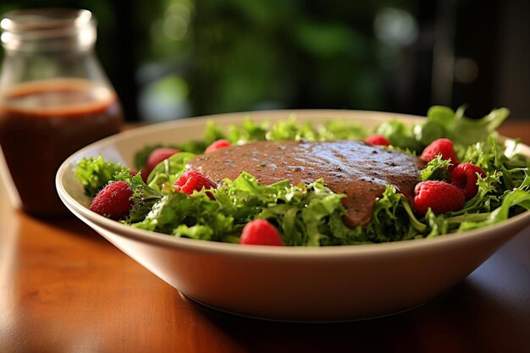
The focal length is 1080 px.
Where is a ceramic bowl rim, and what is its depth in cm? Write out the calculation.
Location: (266, 251)
Edge pixels: (56, 184), (527, 224)
Apparent span = √((527 − 56)² + (224 − 184)²) = 473 px
Actual span ≈ 19.4 cm
Depth = focal length × actual span ÷ apparent span = 1080 × 19.4 ÷ 473 = 44.3 cm
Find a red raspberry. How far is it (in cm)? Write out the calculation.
Location: (438, 197)
Edge pixels: (415, 195), (465, 200)
Apparent span = √((465 − 415)² + (200 − 195)²) = 50 px
Actual span ≈ 2.4 cm
Depth = focal length × actual span ÷ apparent span = 1080 × 2.4 ÷ 50 = 51.8 cm
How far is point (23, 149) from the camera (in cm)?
63.9
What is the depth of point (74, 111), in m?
0.646
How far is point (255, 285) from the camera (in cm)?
45.3
